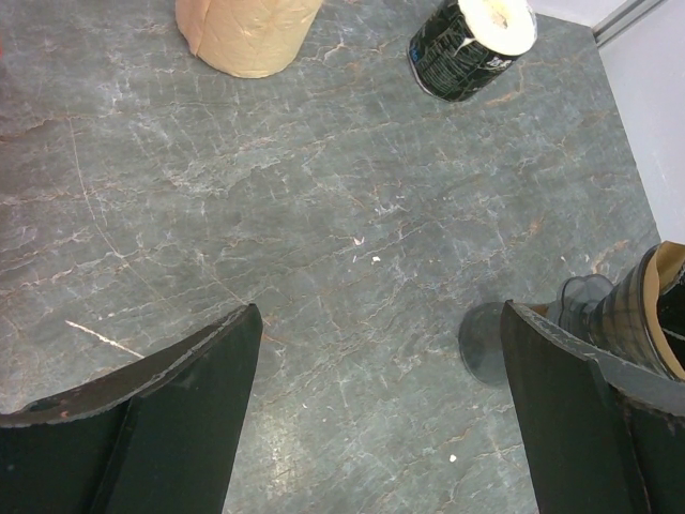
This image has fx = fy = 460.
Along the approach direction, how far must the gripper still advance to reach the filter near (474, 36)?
38.3 cm.

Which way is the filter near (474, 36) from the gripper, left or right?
Right.

